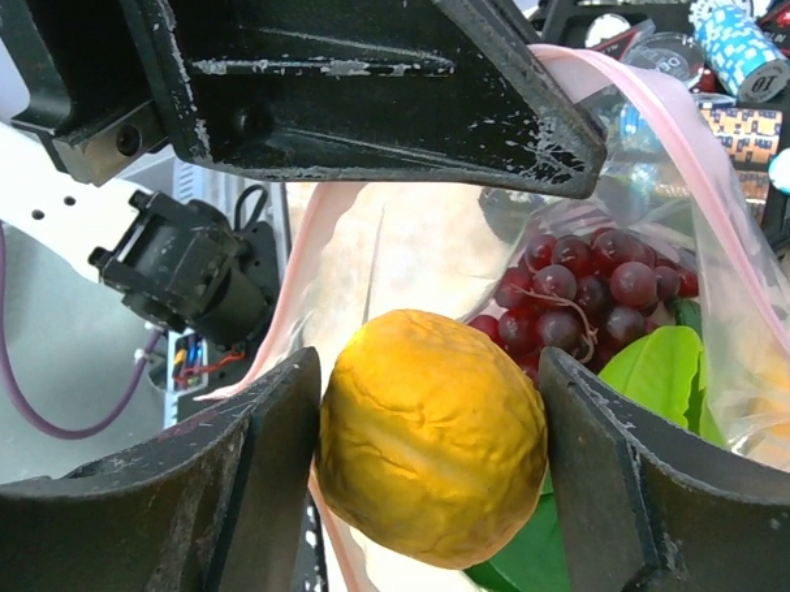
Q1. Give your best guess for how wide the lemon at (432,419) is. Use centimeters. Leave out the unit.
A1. 5

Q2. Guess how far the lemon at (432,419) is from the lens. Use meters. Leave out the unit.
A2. 0.11

